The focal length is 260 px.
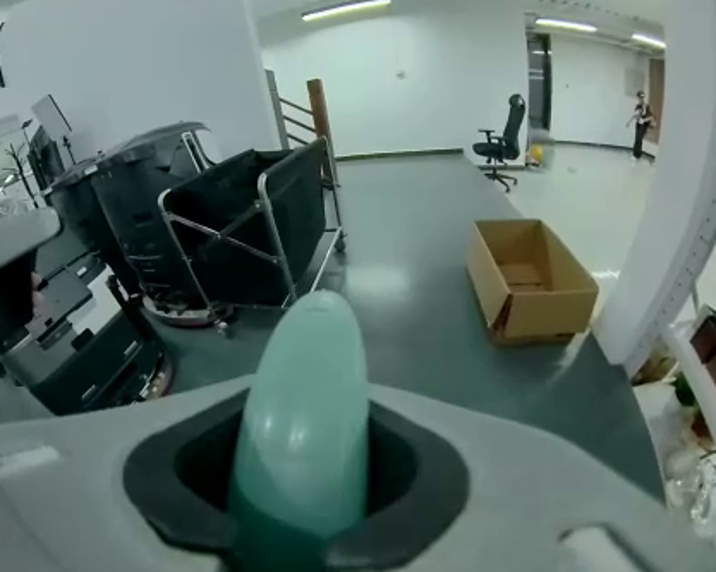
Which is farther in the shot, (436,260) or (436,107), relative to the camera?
(436,107)

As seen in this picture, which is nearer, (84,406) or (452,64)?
(84,406)

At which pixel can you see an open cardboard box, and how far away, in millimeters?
(534,280), 1373 millimeters

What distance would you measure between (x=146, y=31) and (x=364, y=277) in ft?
7.23

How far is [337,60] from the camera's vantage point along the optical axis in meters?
3.00

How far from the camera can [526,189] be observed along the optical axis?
302.9 centimetres

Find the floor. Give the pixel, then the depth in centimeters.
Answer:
(414, 246), 179.5 centimeters

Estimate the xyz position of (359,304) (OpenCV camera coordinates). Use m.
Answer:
(0.010, 0.101, 1.403)

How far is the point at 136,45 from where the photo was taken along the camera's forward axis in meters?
0.87

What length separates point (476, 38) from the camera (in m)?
2.60

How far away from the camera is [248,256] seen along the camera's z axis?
0.94 m

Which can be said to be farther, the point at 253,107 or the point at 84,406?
the point at 253,107

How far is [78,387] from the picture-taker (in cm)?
56.2

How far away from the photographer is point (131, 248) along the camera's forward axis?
1036mm

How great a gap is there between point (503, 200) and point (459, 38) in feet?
8.40

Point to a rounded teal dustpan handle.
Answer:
(303, 399)

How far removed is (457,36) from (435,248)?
3367 mm

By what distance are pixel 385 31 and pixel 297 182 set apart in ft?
11.81

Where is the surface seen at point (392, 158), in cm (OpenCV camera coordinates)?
(57.5, -190.0, 368.3)

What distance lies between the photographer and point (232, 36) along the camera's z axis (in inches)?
38.09
